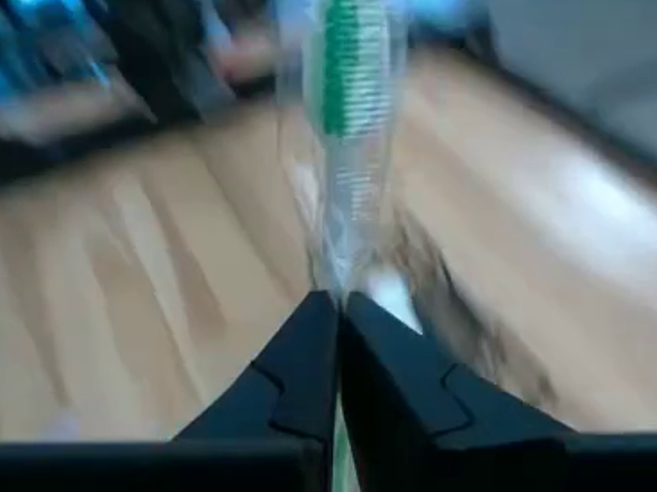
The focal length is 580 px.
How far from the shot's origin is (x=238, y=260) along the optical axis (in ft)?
1.68

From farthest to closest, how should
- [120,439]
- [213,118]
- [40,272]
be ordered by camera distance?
1. [213,118]
2. [40,272]
3. [120,439]

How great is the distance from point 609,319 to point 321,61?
41.8cm

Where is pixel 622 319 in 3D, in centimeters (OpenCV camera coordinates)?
(21.8, 5.4, 45.2)

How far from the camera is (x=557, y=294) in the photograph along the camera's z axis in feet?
1.55

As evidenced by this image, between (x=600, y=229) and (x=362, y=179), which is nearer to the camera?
(x=362, y=179)

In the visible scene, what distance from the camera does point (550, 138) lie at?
611 millimetres

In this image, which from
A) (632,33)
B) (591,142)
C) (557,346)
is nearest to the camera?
(557,346)

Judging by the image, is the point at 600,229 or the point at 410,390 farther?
the point at 600,229

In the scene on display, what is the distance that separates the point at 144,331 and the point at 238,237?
12.3 centimetres

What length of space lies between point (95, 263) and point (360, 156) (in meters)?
0.47

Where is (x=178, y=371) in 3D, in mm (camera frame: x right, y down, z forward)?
(-113, 93, 435)

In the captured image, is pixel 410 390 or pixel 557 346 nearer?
pixel 410 390

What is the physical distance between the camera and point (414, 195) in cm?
56.0

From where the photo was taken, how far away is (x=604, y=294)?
468 mm

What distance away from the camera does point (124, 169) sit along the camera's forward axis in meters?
0.61

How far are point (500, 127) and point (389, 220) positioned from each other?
187 mm

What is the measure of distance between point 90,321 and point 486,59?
0.54 m

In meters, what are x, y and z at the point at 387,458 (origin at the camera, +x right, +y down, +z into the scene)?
(0.007, 0.027, 0.076)

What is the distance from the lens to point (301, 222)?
0.54 metres

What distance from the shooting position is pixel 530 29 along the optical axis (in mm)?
2442

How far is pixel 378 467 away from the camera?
3.17 inches

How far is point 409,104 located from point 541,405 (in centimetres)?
37.9
